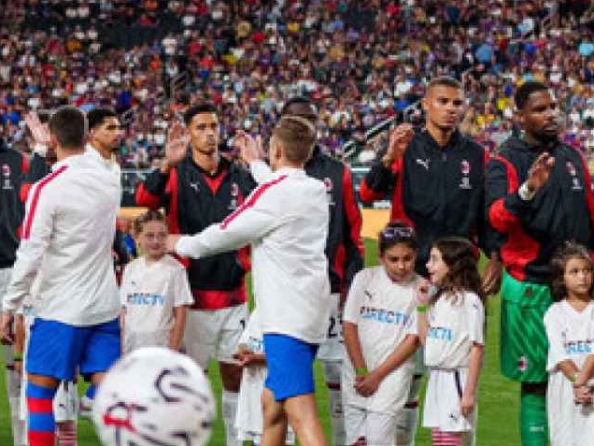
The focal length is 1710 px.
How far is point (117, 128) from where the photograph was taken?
33.7 feet

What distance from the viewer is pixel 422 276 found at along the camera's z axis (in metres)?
10.1

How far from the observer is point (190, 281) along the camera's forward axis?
1092 centimetres

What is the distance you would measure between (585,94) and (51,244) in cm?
3126

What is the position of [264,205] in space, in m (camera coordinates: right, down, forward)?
(-0.17, -0.09, 8.89)

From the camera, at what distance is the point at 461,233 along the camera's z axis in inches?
402

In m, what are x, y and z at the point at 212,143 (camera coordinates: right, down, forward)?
(-0.52, -0.49, 10.61)

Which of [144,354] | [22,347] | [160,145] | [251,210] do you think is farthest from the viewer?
[160,145]

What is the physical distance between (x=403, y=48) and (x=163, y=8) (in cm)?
836

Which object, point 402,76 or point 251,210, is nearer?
point 251,210

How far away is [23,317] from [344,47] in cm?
3473

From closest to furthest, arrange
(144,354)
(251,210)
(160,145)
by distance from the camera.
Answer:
1. (144,354)
2. (251,210)
3. (160,145)

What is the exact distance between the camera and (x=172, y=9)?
4921 centimetres

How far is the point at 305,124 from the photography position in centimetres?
910

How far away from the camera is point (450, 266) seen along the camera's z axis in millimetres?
9588

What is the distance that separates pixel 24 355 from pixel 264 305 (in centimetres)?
184

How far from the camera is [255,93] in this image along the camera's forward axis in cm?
4377

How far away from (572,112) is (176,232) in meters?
28.9

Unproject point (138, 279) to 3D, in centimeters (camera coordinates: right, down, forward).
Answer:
(-99, 35, 1074)

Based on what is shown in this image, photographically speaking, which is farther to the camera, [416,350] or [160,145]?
[160,145]

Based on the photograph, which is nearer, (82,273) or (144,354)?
(144,354)

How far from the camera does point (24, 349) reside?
11009mm

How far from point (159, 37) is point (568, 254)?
129ft
